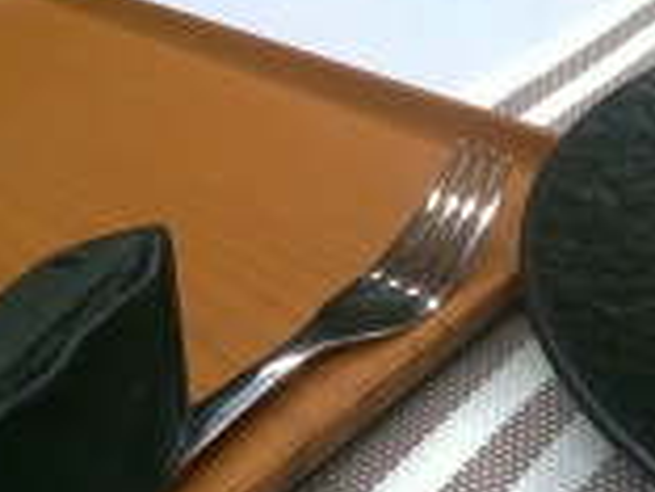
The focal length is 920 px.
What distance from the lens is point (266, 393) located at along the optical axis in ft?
0.661

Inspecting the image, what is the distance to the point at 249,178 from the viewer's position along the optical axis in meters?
0.290

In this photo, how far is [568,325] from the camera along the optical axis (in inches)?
6.96

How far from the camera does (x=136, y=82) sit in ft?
1.192

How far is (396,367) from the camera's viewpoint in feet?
0.623

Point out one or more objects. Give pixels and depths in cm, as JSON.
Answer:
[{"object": "fork", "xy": [417, 258], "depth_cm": 23.2}]

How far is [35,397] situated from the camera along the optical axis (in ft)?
0.235

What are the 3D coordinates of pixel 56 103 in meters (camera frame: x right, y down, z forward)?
(-0.098, -0.054, 0.362)

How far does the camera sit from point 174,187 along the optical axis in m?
0.294

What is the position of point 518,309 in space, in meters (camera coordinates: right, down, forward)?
(0.046, 0.015, 0.216)

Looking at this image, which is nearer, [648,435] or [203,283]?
[648,435]

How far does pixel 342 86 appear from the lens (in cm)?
31.3

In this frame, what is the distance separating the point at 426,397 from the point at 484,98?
0.138 m

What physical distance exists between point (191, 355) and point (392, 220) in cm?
6.5

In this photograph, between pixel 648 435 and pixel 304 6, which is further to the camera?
pixel 304 6

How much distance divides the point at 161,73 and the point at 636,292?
0.233 metres

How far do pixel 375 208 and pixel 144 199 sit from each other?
74 millimetres

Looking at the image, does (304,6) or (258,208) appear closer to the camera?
(258,208)
